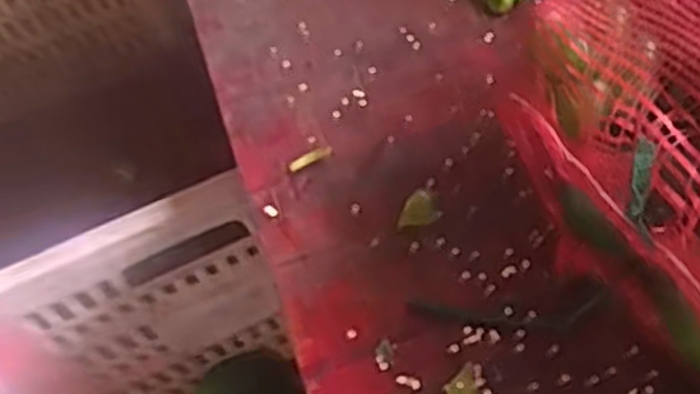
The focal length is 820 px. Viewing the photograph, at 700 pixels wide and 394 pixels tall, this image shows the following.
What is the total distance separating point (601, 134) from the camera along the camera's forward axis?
35.1 cm

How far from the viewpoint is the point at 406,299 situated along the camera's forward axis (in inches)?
18.91

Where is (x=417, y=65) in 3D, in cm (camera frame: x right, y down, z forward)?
(4.8, -9.3, 58.2)

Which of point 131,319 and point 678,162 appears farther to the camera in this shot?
point 131,319

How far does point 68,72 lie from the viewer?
1.242 m

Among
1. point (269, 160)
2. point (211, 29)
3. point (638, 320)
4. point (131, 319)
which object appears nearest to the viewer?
point (638, 320)

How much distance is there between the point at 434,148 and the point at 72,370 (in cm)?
40.9

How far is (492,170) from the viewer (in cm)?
51.7

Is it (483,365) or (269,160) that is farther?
(269,160)

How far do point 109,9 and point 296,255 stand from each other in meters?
0.789

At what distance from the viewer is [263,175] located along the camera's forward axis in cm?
55.4

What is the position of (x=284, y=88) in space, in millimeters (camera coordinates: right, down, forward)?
(-43, -76, 598)

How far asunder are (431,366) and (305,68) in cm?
24.8

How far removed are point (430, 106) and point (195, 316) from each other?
1.072ft

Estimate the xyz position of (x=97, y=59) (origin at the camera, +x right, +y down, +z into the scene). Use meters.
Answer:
(-0.339, -0.194, 1.239)

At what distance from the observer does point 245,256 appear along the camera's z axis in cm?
73.9

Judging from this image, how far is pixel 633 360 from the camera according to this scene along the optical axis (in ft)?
1.414

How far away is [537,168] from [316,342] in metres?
0.156

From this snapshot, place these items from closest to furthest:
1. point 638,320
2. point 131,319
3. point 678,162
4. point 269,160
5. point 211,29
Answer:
point 678,162 → point 638,320 → point 269,160 → point 211,29 → point 131,319

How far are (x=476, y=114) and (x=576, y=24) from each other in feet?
0.547

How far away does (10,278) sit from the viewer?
647 millimetres

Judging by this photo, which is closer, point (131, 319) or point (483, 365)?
point (483, 365)

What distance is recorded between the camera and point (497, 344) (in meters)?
0.453
